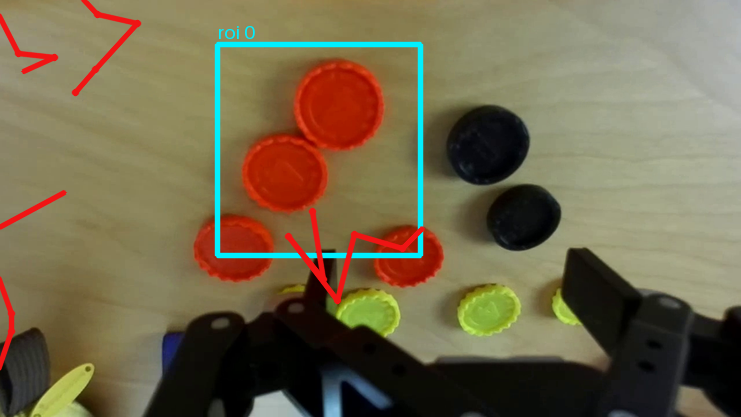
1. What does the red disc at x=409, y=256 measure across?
Somewhere near 3.2 cm.
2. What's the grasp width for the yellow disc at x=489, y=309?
Just about 3.3 cm.
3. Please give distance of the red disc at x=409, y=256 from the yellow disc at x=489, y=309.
About 5.8 cm.
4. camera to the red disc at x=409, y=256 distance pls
Its depth is about 19.3 cm.
